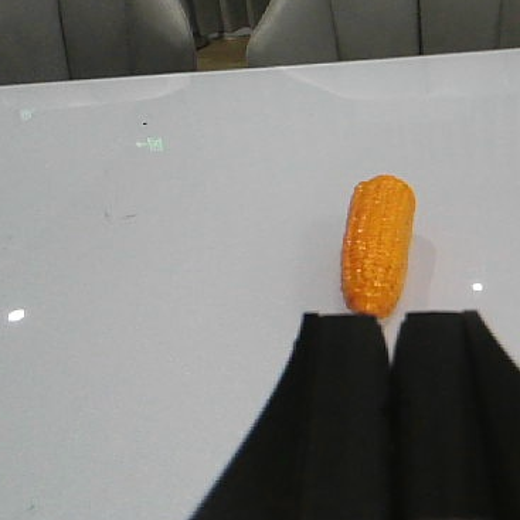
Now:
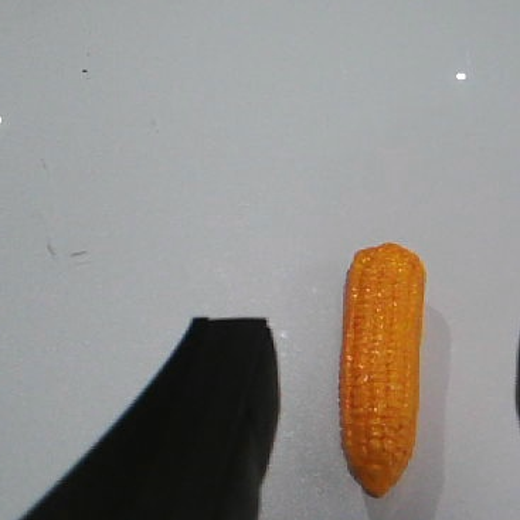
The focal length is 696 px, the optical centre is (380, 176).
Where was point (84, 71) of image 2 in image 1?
[144, 124]
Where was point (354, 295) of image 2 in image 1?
[356, 200]
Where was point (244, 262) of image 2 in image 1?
[266, 218]
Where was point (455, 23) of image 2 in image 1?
[448, 92]
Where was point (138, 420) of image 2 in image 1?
on the gripper
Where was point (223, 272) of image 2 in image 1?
[248, 223]
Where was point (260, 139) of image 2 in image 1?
[284, 155]
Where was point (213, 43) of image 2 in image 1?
[250, 107]
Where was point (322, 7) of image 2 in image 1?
[340, 87]
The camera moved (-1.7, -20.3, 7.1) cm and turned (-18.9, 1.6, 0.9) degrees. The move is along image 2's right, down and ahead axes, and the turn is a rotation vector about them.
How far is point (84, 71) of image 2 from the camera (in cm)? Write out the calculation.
Same point in image 1: (144, 124)
Lens distortion: small
Without the rotation = (144, 124) rotated by (18.9, -1.6, -0.9) degrees = (98, -119)
Disparity in y = -119 − 71 = -190 px
Pixels from centre = -119 − 176 = -295 px
Depth = (focal length × move down − pixels from centre × move ahead) / disparity = (696 × (-20.3) − (-295) × 7.1) / (-190) = (-14128.8 − (-2094.5)) / (-190) = -12034.3 / (-190) = 63.3 cm
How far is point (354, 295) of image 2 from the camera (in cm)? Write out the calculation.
Same point in image 1: (356, 200)
Lens distortion: small
Without the rotation = (356, 200) rotated by (18.9, -1.6, -0.9) degrees = (333, -35)
Disparity in y = -35 − 295 = -330 px
Pixels from centre = -35 − 176 = -211 px
Depth = (focal length × move down − pixels from centre × move ahead) / disparity = (696 × (-20.3) − (-211) × 7.1) / (-330) = (-14128.8 − (-1498.1)) / (-330) = -12630.7 / (-330) = 38.3 cm
